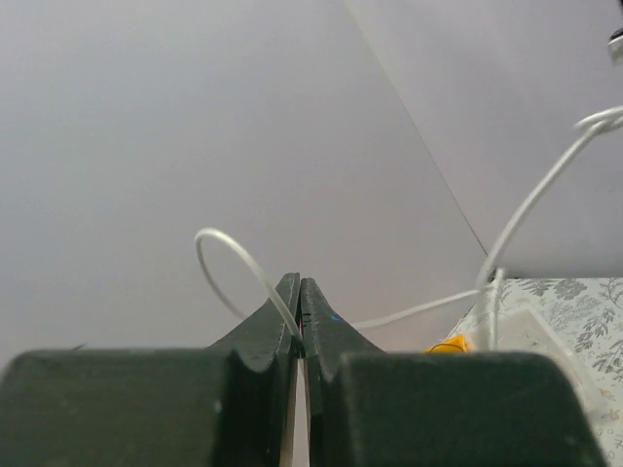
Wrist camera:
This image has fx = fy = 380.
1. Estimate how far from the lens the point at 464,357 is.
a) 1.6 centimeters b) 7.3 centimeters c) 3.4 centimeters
c) 3.4 centimeters
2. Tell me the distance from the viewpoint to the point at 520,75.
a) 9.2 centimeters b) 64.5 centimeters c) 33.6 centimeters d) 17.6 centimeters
b) 64.5 centimeters
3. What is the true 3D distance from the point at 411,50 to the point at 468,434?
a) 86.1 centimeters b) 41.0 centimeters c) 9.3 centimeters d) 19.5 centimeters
a) 86.1 centimeters
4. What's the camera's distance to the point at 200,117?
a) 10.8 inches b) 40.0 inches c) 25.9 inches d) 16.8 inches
c) 25.9 inches
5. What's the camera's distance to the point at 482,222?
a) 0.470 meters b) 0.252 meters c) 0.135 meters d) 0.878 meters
d) 0.878 meters
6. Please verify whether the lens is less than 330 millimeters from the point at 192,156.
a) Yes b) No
b) No
